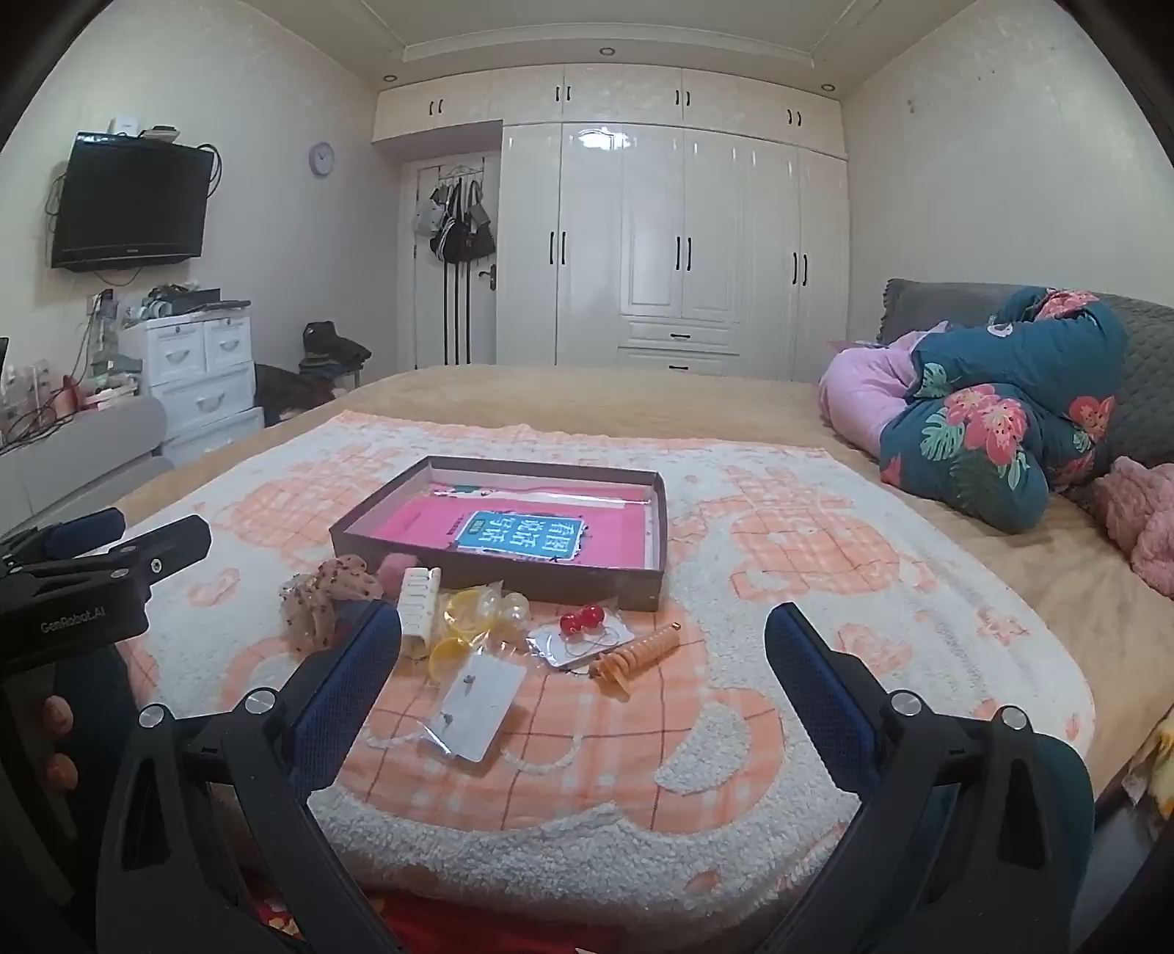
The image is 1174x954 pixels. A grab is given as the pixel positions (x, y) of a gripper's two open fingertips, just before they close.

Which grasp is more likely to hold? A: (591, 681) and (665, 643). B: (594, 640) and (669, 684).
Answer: B

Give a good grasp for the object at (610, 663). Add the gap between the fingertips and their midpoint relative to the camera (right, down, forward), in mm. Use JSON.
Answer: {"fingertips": [[613, 640], [663, 672]], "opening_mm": 45, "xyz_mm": [37, 117, 287]}

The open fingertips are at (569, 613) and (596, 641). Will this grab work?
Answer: Yes

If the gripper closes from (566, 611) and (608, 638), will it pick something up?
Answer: Yes

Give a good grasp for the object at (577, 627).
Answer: [[533, 644], [630, 615]]

